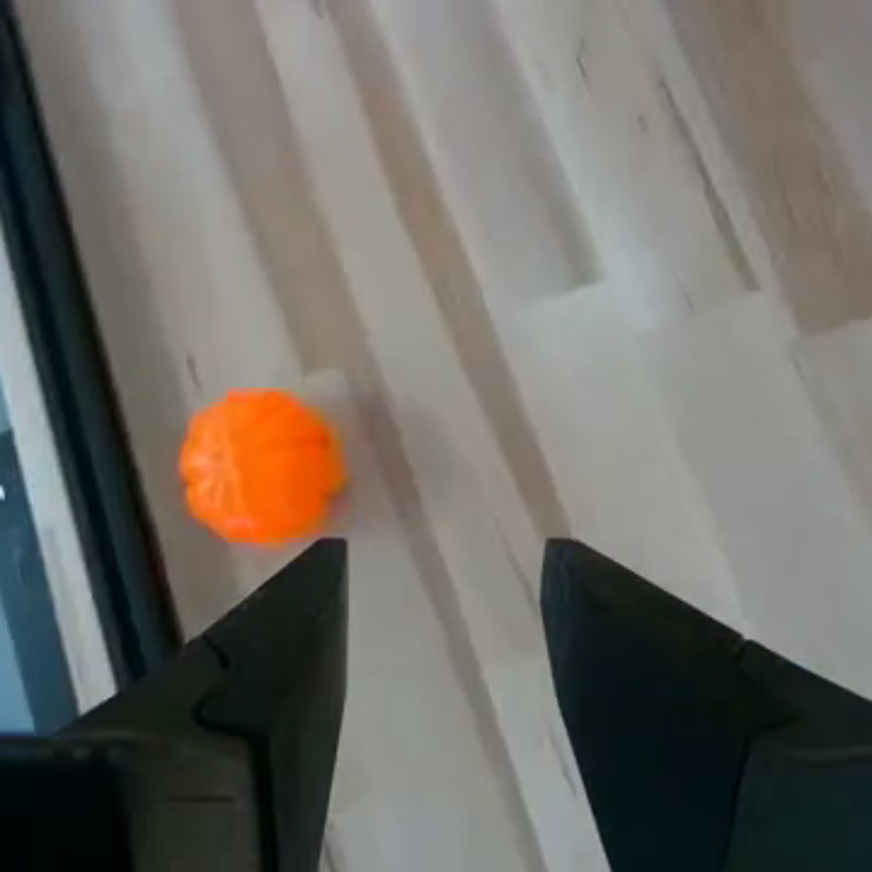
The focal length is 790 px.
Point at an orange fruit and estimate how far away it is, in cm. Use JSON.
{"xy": [262, 459], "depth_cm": 24.2}
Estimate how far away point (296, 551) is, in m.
0.278
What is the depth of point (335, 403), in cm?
28.4
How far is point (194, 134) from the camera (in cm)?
30.6
